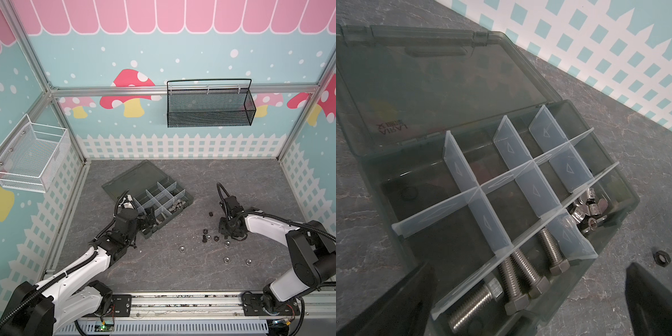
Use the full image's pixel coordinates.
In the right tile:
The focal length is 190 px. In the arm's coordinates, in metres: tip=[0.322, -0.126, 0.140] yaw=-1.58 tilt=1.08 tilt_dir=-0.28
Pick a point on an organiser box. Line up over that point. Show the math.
Organiser box: pixel (577, 235)
Where the gripper would land: (483, 282)
Error right in the picture ≈ 0.102 m
Error up in the picture ≈ 0.044 m
Picture right, in the arm's axes = (cos(yaw), sin(yaw)) = (cos(-1.58), sin(-1.58)) = (-0.009, -1.000)
Picture up, in the arm's axes = (-sin(yaw), cos(yaw)) = (1.000, -0.009)
Move = error right × picture right + error up × picture up = 0.102 × (-0.009, -1.000) + 0.044 × (1.000, -0.009) = (0.043, -0.102) m
Goal = tip + move = (0.322, -0.126) + (0.043, -0.102) = (0.365, -0.228) m
Distance to move = √(0.043² + (-0.102)²) = 0.111 m
Lined up before the move (within 0.02 m)? 0.111 ≥ 0.02, so no
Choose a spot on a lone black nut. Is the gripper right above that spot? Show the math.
Lone black nut: pixel (661, 257)
Where the gripper would land: (483, 282)
Error right in the picture ≈ 0.309 m
Error up in the picture ≈ 0.038 m
Picture right, in the arm's axes = (cos(yaw), sin(yaw)) = (cos(-1.58), sin(-1.58)) = (-0.009, -1.000)
Picture up, in the arm's axes = (-sin(yaw), cos(yaw)) = (1.000, -0.009)
Move = error right × picture right + error up × picture up = 0.309 × (-0.009, -1.000) + 0.038 × (1.000, -0.009) = (0.035, -0.309) m
Goal = tip + move = (0.322, -0.126) + (0.035, -0.309) = (0.357, -0.435) m
Distance to move = √(0.035² + (-0.309)²) = 0.311 m
Lined up (within 0.02 m)? 0.311 ≥ 0.02, so no
